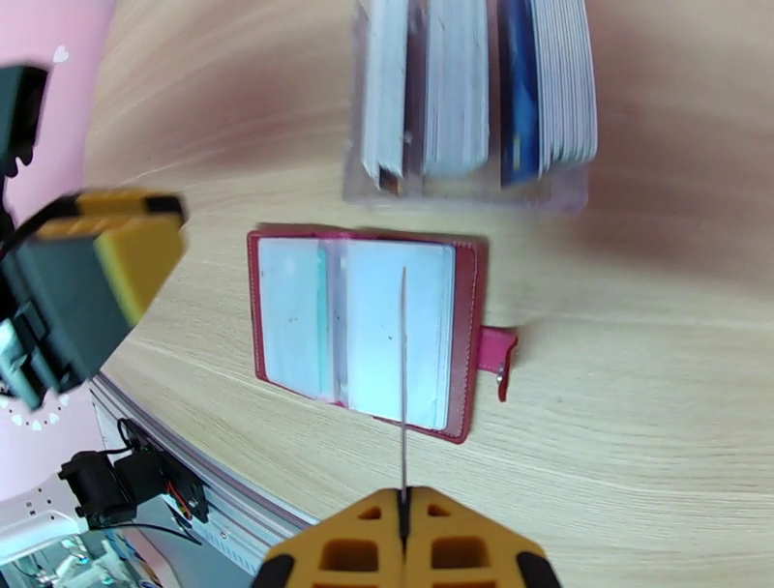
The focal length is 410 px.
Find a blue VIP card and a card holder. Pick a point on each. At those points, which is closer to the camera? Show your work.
Blue VIP card: pixel (520, 161), depth ≈ 11.7 cm
Card holder: pixel (315, 292), depth ≈ 23.0 cm
Depths: 11.7 < 23.0
Closer: blue VIP card
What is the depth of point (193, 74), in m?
0.279
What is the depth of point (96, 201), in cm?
15.2
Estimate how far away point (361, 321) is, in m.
0.219
